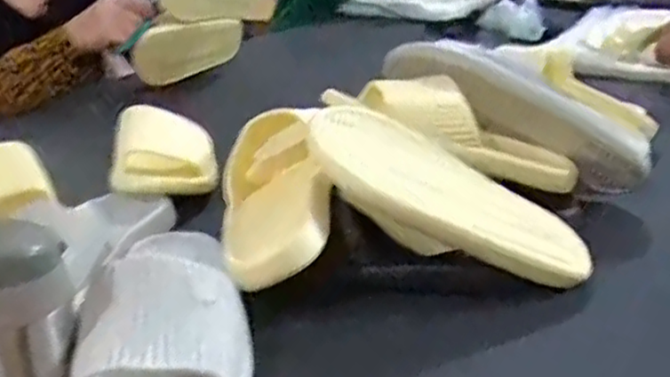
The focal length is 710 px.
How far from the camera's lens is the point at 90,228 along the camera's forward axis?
26.35 inches

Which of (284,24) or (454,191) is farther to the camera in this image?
(284,24)

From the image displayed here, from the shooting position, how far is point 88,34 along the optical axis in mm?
1057

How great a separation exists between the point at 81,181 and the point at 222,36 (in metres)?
0.337

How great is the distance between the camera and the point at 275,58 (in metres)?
1.892

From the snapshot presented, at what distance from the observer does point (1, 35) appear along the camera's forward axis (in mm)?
1306

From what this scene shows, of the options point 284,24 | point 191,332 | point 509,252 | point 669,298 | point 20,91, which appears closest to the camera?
point 191,332

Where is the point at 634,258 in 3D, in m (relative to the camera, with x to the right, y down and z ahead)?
(0.288, 0.067, 0.686)

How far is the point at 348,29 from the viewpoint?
1.761 m

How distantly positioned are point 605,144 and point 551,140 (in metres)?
0.051

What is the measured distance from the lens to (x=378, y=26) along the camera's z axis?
171.5cm

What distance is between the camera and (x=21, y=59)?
41.28 inches

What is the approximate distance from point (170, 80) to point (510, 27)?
80.2cm

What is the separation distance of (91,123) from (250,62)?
84.8 centimetres

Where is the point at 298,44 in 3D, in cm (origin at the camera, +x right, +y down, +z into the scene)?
(-9.5, -37.2, 184.4)

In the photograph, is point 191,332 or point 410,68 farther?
point 410,68

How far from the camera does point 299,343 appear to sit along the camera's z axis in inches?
28.87

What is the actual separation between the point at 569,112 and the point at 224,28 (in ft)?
2.330

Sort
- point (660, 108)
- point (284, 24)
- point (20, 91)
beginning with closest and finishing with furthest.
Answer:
1. point (20, 91)
2. point (660, 108)
3. point (284, 24)

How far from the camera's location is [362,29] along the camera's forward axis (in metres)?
1.744

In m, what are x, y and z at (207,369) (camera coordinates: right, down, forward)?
(-0.077, 0.109, 0.428)

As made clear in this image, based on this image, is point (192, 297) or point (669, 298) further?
point (669, 298)

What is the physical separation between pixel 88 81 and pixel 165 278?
72.3 centimetres
